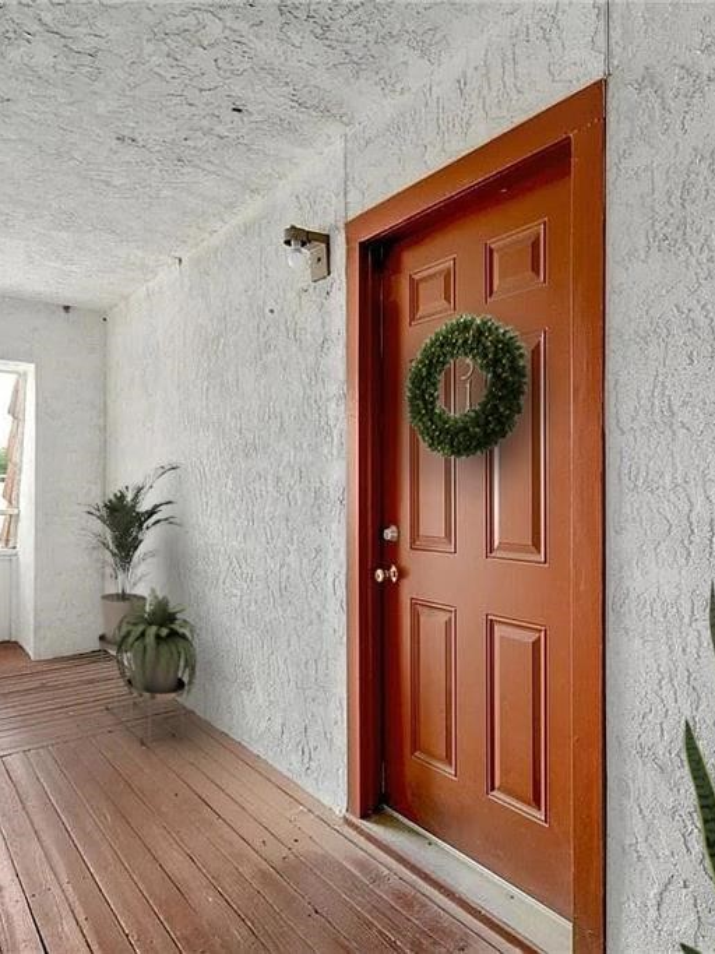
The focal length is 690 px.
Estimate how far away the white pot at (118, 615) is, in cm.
406.6
